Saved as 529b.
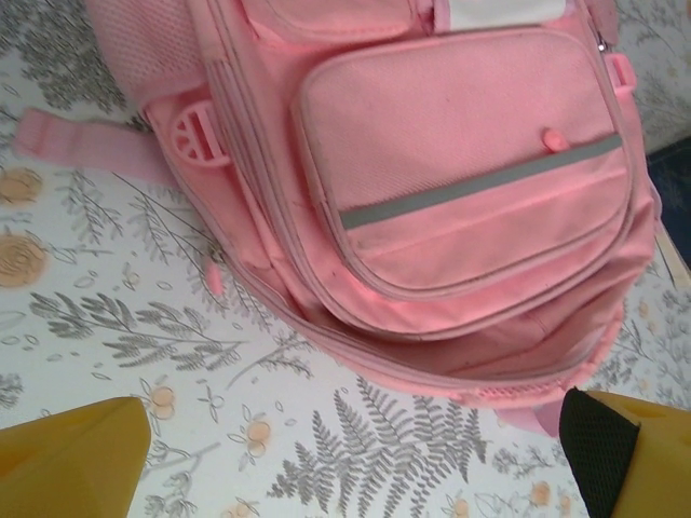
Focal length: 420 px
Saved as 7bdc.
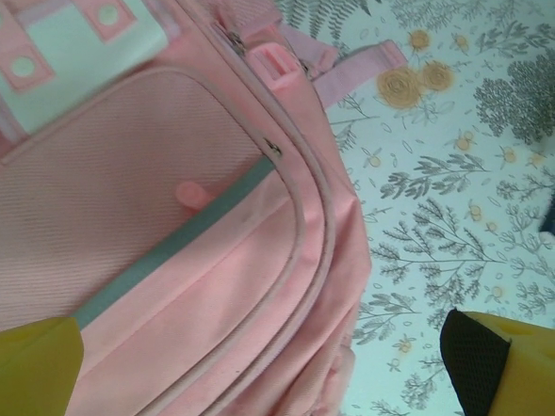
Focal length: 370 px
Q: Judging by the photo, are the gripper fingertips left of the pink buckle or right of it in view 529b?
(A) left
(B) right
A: B
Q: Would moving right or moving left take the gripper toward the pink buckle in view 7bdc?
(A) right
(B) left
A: B
